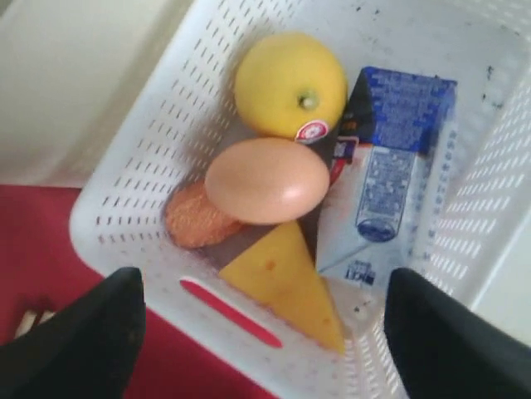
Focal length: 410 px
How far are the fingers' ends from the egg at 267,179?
The separation between the fingertips and the egg at 267,179 measures 0.069 m.
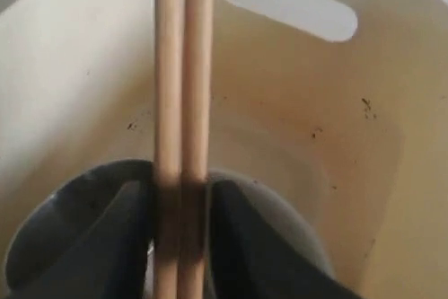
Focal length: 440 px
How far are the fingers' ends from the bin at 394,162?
The separation between the fingertips and the bin at 394,162 measures 0.138 m.
